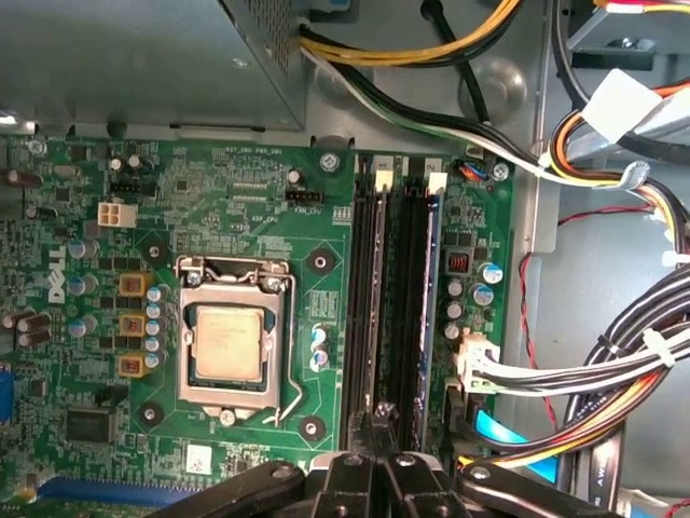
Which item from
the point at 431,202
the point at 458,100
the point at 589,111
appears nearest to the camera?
the point at 589,111

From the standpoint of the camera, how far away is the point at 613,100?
0.357 feet

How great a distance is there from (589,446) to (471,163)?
112 mm

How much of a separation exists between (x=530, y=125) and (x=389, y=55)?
0.248 ft

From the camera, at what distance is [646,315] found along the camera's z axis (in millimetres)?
134

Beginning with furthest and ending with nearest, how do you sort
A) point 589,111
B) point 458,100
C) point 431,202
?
point 458,100, point 431,202, point 589,111

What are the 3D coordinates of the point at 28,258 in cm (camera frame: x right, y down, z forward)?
(-14.6, -0.3, 19.6)

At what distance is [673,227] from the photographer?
0.473 ft

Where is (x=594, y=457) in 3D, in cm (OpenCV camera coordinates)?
(8.1, 6.2, 13.6)

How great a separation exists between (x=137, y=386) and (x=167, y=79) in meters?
0.136

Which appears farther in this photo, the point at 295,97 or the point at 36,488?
the point at 36,488

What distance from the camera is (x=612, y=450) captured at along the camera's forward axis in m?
0.134

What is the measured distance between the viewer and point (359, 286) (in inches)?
7.19

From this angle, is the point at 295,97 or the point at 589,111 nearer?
the point at 589,111

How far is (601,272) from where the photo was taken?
0.196 meters

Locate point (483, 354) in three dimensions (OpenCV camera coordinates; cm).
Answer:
(5.4, 3.4, 16.3)

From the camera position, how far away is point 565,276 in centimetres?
19.7

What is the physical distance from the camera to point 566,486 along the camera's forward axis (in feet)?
0.466

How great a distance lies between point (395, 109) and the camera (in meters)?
0.176

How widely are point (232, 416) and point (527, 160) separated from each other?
16.6cm

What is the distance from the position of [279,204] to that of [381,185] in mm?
45

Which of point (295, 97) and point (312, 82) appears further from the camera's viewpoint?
point (312, 82)

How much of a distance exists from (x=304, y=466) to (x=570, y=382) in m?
0.120
